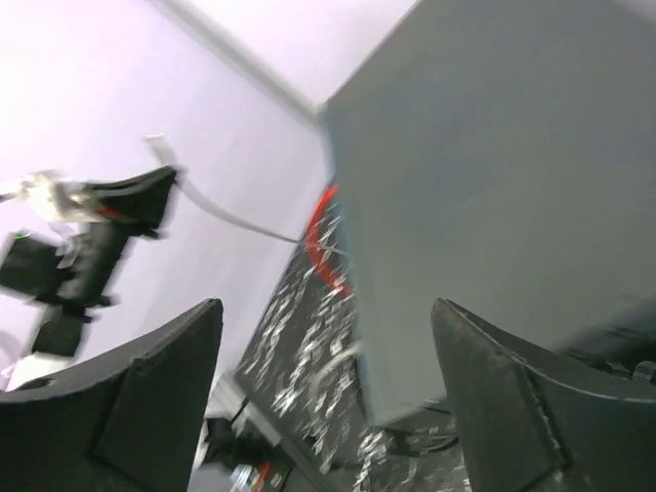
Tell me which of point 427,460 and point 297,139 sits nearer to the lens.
point 427,460
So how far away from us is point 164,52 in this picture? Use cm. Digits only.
87.6
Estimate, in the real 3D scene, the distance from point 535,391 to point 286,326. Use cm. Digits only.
91.2
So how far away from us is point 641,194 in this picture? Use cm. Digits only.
21.7
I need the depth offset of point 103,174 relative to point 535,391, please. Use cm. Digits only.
78.0
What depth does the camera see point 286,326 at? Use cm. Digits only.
95.8
